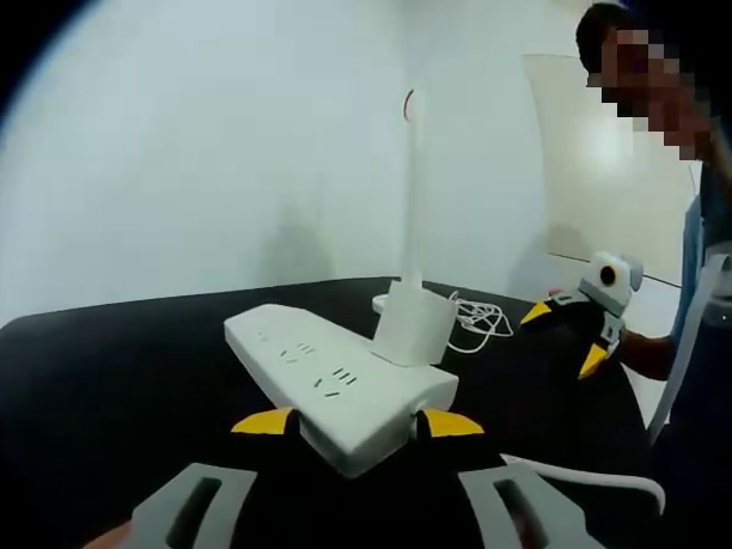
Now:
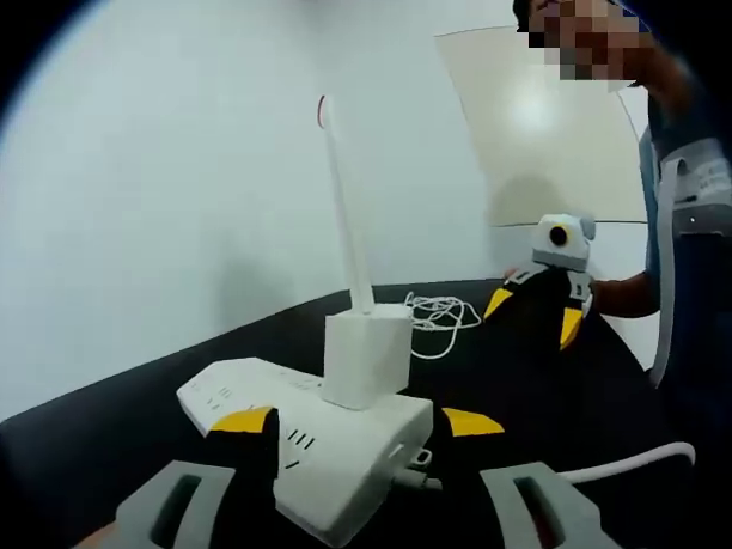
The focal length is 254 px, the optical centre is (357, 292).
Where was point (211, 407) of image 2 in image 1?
[260, 338]
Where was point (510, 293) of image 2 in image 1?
[549, 309]
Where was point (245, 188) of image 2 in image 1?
[322, 157]
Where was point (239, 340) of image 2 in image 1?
[289, 293]
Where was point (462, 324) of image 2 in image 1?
[495, 332]
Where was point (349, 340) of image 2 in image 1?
[407, 305]
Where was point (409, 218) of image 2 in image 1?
[470, 223]
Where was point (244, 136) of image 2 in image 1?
[330, 109]
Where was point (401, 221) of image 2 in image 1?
[461, 225]
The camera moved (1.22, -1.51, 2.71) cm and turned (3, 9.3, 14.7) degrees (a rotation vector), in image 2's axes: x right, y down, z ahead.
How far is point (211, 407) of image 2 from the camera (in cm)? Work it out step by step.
Match in image 1: (260, 338)
Lens distortion: too large to triangulate
Depth ≈ 15.0 cm
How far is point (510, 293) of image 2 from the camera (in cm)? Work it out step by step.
Match in image 1: (549, 309)
Lens distortion: too large to triangulate
Depth ≈ 24.2 cm
